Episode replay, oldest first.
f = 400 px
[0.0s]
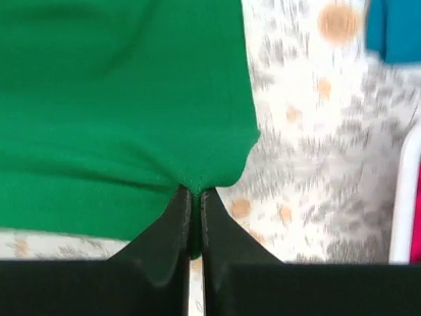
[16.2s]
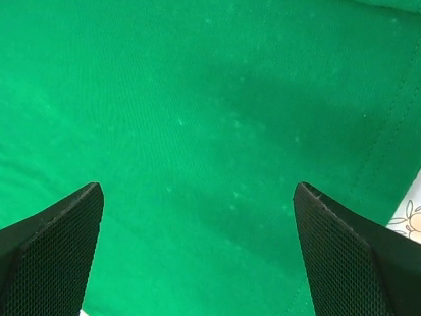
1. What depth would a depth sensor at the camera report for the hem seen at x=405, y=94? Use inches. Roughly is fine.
6
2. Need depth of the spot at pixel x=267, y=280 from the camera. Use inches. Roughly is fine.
9
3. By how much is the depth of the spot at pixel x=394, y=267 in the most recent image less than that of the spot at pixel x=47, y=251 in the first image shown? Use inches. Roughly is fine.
14
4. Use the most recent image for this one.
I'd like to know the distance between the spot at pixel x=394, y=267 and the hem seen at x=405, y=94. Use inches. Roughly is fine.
4
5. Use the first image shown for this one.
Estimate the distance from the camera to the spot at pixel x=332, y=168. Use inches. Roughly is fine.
16
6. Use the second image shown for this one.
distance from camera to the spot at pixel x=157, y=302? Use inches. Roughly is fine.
11
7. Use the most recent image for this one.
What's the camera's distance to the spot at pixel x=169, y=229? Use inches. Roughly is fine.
10
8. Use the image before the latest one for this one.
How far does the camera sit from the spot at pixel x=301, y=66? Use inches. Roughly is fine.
16
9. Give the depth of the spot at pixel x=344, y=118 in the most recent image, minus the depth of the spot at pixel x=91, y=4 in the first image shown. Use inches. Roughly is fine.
-7
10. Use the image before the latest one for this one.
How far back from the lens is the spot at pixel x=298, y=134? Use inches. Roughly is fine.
16
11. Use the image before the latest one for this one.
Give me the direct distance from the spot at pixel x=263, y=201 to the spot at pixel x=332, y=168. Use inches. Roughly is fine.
3
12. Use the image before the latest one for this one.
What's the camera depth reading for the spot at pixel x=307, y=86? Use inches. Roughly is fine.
16
